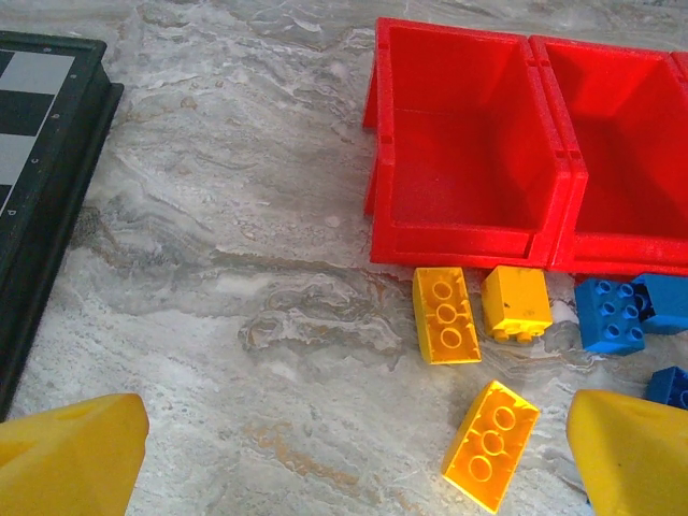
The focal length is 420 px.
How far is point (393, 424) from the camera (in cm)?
25.4
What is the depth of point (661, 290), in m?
0.283
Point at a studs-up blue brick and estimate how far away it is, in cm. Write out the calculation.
Pixel: (607, 312)
Edge pixels: (604, 281), (614, 352)
Size in pixels = sqrt((614 - 604)**2 + (352 - 281)**2) = 72 px
Actual size ~ 4.9 cm
Depth = focal length * actual size / size in pixels = 420 * 4.9 / 72 = 28.6 cm
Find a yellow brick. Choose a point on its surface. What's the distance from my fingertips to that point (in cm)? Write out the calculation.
Where the fingertips would meet: pixel (355, 417), depth ~ 9.3 cm
Yellow brick: pixel (447, 338), depth ~ 26.7 cm
Forward = object depth - fingertip depth = 26.7 - 9.3 = 17.4 cm
Right of the fingertips ~ 6.1 cm
Down from the fingertips ~ 1.5 cm
Distance = sqrt(forward**2 + right**2 + down**2) = sqrt(17.4**2 + 6.1**2 + 1.5**2) = 18.5 cm
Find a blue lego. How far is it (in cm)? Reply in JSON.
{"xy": [668, 387], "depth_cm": 26.0}
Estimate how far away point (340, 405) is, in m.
0.255
